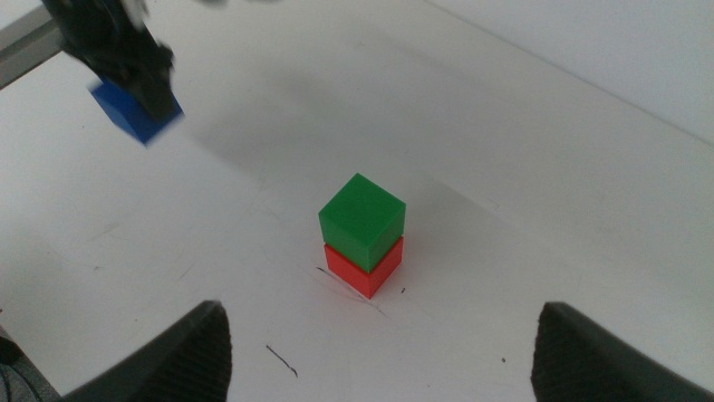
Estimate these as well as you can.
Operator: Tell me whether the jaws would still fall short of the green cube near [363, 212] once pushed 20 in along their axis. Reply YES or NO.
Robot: NO.
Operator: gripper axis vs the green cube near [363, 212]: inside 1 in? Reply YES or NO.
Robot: NO.
